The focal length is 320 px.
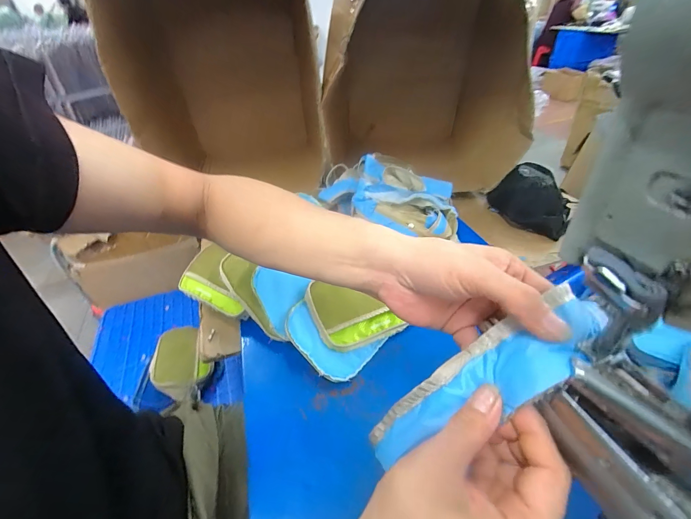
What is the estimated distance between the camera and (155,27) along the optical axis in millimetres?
1330

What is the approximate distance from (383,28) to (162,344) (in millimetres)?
1177

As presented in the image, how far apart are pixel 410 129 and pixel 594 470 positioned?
1.40 metres

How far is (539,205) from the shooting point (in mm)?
844

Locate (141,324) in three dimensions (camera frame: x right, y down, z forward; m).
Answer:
(-0.635, 0.202, 0.987)

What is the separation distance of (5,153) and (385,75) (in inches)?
49.17

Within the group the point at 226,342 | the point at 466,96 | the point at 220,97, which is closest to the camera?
the point at 226,342

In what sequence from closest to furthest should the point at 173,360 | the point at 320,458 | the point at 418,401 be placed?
the point at 418,401 → the point at 320,458 → the point at 173,360

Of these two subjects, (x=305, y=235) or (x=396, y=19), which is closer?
(x=305, y=235)

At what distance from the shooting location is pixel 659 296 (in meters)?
0.12

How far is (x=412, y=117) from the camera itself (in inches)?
52.30

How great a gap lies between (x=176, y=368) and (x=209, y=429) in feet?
1.40

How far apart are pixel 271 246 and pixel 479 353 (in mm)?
203

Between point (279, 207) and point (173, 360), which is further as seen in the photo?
point (173, 360)

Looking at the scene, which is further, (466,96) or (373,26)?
(466,96)

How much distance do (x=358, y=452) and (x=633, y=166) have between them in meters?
0.43

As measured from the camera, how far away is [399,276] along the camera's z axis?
0.24 meters

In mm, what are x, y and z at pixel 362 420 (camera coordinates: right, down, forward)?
(24, 224, 442)

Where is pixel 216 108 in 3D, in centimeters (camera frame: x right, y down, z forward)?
(-63.2, -73.7, 154.7)

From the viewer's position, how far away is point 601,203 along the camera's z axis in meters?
0.14

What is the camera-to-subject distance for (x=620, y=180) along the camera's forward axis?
0.428ft

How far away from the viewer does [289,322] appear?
495 millimetres

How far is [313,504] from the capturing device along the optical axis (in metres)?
0.40
